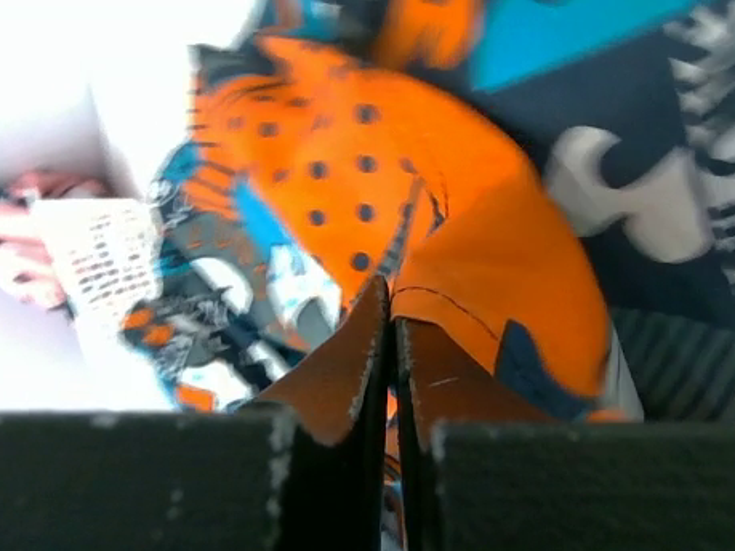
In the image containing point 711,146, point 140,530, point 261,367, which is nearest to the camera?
point 140,530

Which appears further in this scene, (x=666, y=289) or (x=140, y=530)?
(x=666, y=289)

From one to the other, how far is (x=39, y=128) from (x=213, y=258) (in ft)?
1.560

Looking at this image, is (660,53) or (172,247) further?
(172,247)

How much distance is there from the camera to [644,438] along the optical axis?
0.139ft

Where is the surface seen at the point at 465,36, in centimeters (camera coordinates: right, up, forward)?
(2.5, 6.3, 16.8)

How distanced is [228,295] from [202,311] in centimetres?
2.0

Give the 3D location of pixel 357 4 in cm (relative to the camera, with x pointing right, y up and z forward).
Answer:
(-0.4, 8.3, 19.6)

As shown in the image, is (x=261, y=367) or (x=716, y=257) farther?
(x=261, y=367)

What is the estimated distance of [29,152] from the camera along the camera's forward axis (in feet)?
2.325

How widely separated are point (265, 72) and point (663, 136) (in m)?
0.198

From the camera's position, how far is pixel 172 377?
0.335m

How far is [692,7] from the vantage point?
116 mm

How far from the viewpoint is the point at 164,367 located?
0.338m

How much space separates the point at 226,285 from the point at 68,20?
0.414m

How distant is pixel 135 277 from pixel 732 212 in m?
0.465

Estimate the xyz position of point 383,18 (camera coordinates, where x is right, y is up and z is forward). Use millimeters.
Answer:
(4, 78, 193)

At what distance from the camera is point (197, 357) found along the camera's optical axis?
0.330 metres

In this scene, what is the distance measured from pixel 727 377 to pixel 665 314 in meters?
0.018

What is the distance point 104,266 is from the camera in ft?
1.658

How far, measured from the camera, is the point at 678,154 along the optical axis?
0.407ft

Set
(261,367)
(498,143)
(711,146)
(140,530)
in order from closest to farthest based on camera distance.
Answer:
1. (140,530)
2. (711,146)
3. (498,143)
4. (261,367)

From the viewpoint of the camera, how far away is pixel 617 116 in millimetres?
133
